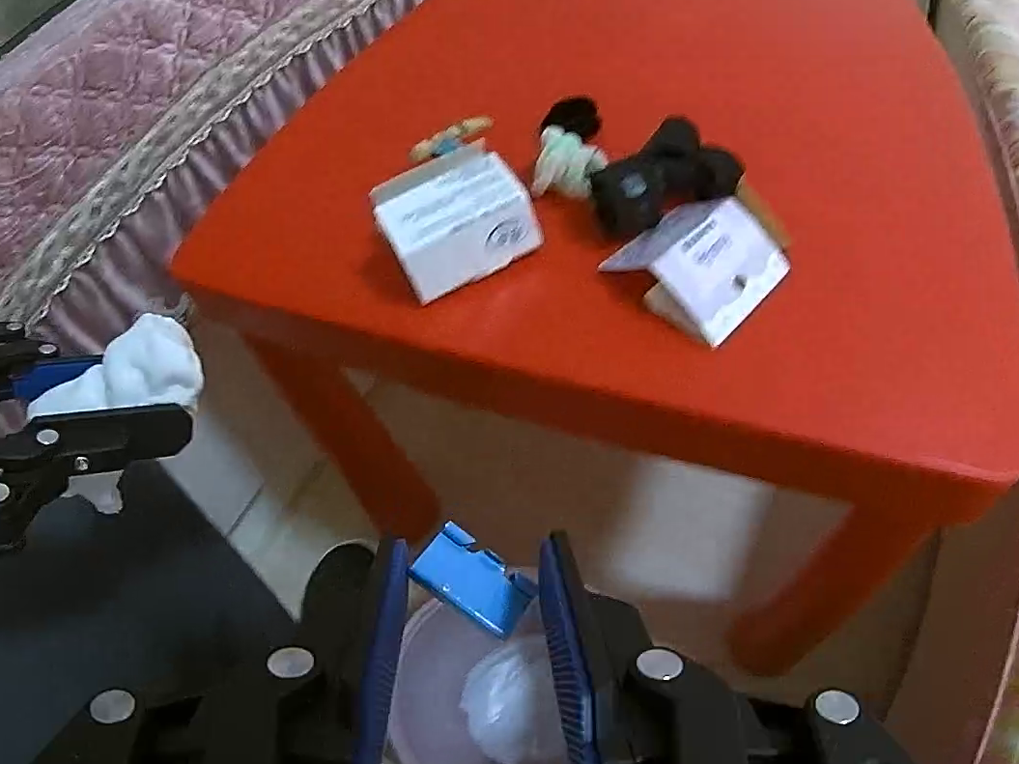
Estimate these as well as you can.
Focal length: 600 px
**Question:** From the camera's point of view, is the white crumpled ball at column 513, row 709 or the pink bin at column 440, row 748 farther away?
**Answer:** The white crumpled ball lies farther out.

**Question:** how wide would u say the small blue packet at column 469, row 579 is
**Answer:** I'd put it at 1.5 cm.

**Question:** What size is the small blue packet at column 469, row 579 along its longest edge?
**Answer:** My estimate is 2.5 cm.

